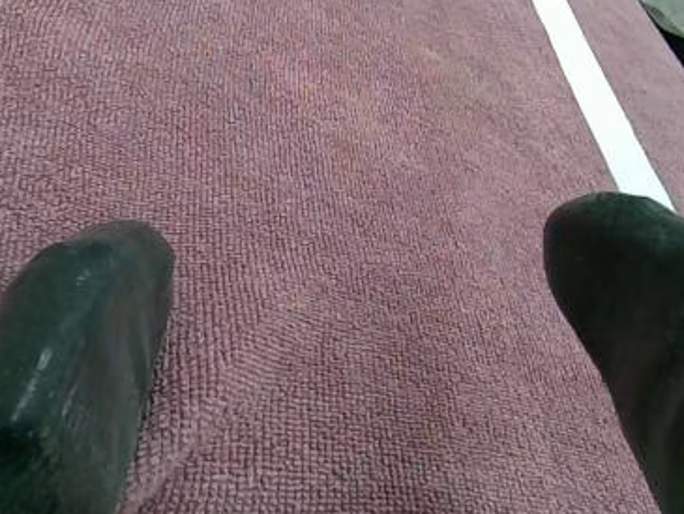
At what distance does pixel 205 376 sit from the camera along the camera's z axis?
122mm

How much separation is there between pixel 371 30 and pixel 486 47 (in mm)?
65

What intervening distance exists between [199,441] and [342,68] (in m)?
0.14

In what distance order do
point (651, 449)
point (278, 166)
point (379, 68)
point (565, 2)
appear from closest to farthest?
point (651, 449), point (278, 166), point (379, 68), point (565, 2)

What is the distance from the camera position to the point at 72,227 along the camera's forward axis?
13.0 cm

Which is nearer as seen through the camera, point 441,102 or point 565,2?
point 441,102

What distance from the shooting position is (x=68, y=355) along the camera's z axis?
2.61 inches

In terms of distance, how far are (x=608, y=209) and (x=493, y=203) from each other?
0.380 ft

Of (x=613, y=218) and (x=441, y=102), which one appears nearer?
(x=613, y=218)

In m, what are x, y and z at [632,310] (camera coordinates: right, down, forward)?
(0.032, 0.006, 0.086)

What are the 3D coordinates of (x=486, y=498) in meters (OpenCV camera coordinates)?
(0.025, 0.042, 0.138)

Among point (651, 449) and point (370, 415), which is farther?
point (370, 415)

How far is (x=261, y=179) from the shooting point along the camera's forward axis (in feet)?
0.54

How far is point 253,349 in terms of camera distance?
0.431 ft

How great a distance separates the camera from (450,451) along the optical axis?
5.54 inches

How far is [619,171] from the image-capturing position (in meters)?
0.27

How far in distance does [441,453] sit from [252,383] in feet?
0.12

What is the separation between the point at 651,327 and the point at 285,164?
0.11 meters

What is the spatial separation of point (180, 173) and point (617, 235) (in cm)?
9.2

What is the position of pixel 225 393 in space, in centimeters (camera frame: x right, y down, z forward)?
(-1.8, 2.1, 12.2)

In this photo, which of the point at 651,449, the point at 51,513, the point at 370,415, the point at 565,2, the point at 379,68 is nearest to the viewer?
the point at 51,513

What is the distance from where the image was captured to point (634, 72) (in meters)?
0.36

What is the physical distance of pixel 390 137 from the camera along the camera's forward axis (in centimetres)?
20.8
